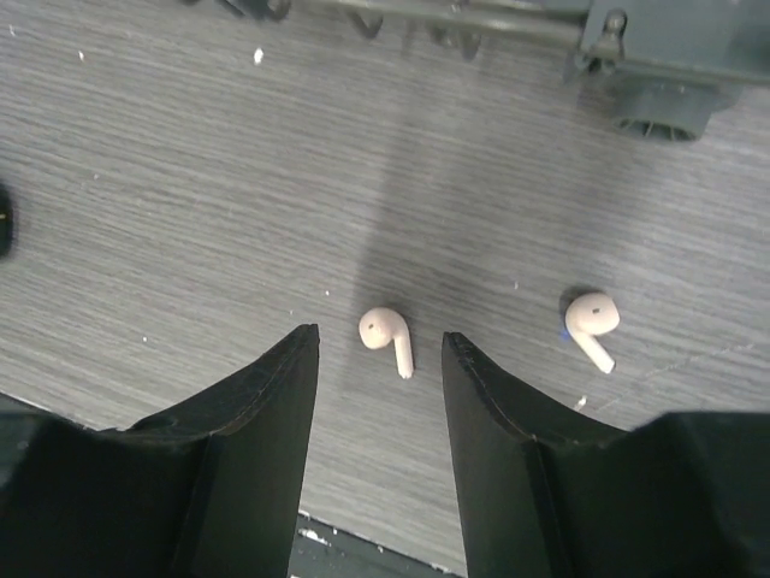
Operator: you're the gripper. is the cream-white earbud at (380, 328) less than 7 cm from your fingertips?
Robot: Yep
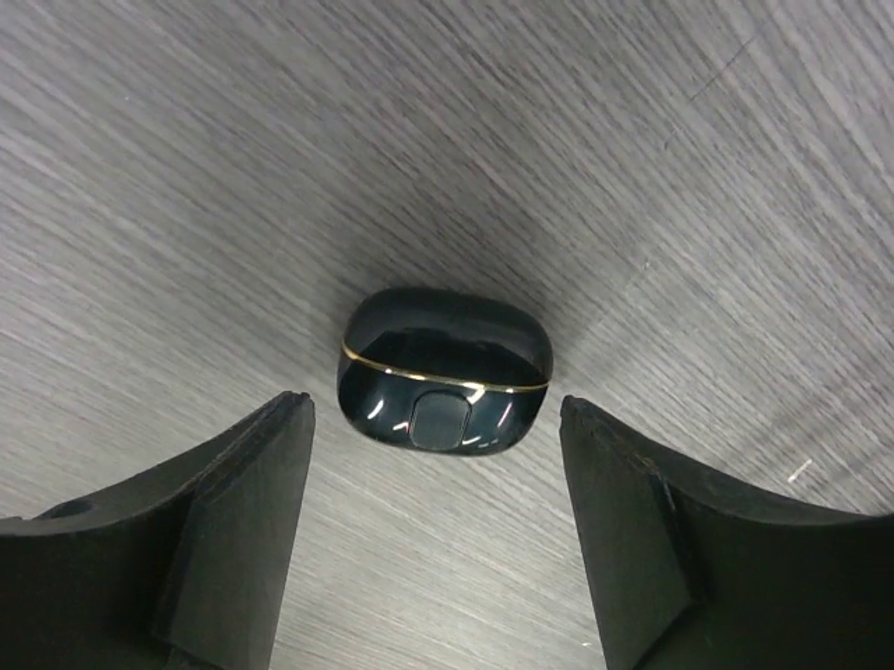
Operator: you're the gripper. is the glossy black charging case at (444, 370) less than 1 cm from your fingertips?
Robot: Nope
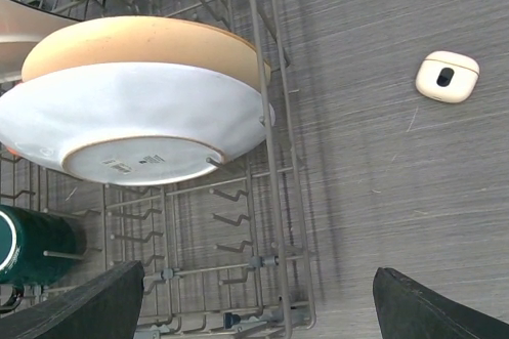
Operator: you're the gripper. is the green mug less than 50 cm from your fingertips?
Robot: Yep
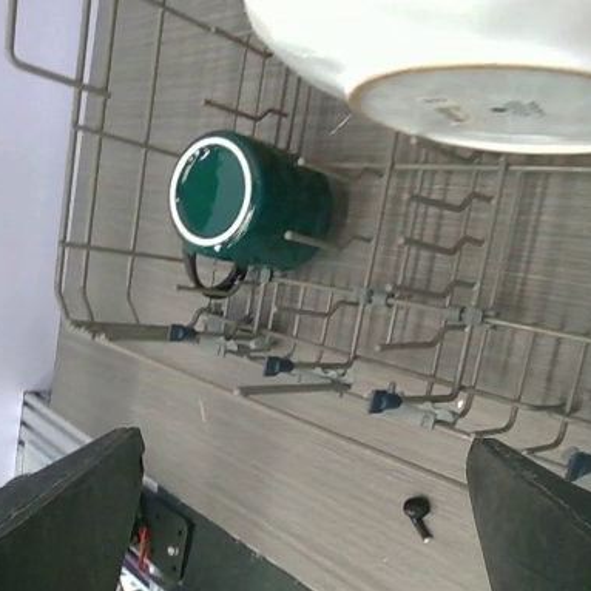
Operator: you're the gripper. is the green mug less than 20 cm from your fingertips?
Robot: Nope
